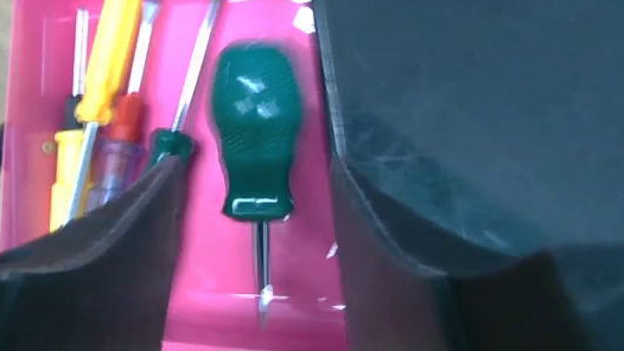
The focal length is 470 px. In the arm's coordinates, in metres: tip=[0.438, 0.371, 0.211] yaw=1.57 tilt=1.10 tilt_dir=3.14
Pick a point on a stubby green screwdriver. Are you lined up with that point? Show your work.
Stubby green screwdriver: pixel (256, 131)
Spot straight below the gripper: (258, 172)
Gap right in the image: about 0.000 m
Gap up in the image: about 0.014 m
Image right, in the arm's axes = (cos(yaw), sin(yaw)) = (cos(1.57), sin(1.57)) = (0.001, 1.000)
Image up, in the arm's axes = (-sin(yaw), cos(yaw)) = (-1.000, 0.001)
Move = gap right * image right + gap up * image up = 0.000 * (0.001, 1.000) + 0.014 * (-1.000, 0.001) = (-0.014, 0.000) m
New position = tip + move = (0.438, 0.371) + (-0.014, 0.000) = (0.424, 0.371) m
Distance to move = sqrt((-0.014)^2 + 0.000^2) = 0.014 m
Lined up (within 0.02 m)? 0.014 < 0.02, so yes
